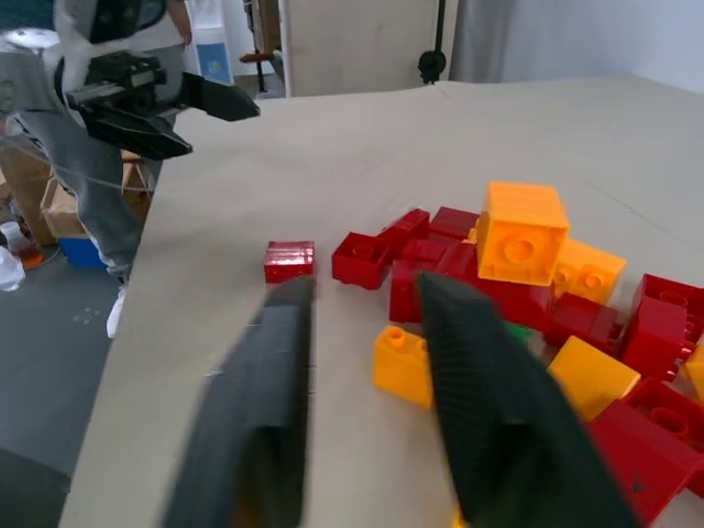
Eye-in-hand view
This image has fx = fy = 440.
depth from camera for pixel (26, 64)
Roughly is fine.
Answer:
11 inches
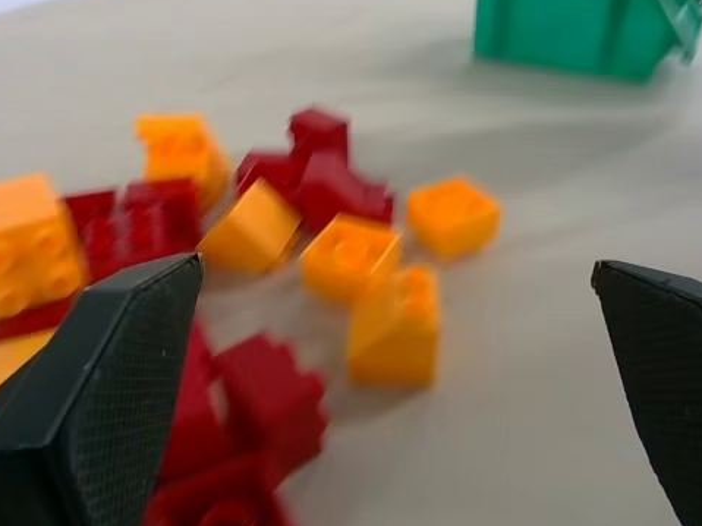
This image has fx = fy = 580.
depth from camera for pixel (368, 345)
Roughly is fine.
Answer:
8 inches
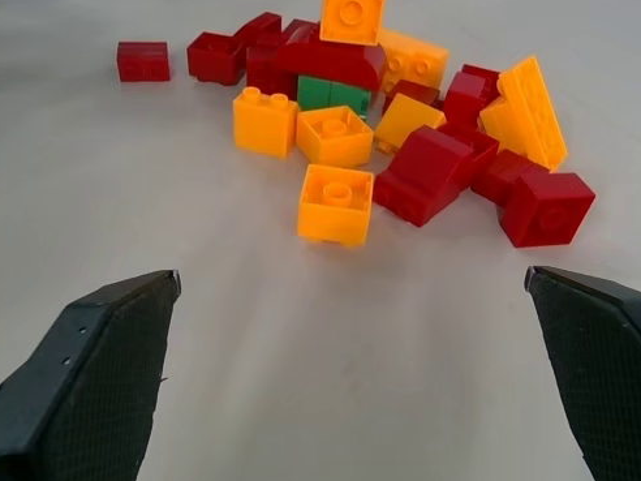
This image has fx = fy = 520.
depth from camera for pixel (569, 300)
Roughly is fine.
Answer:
3 inches
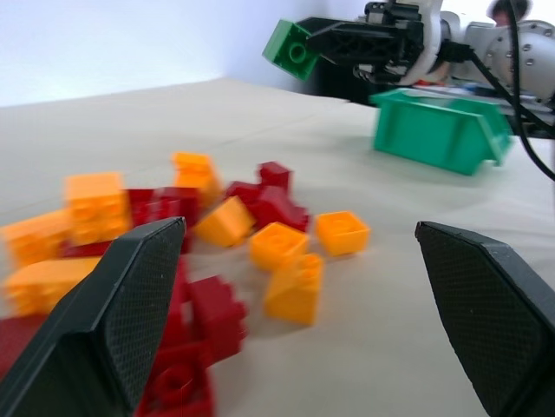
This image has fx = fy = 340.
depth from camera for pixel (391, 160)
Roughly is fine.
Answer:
19 inches
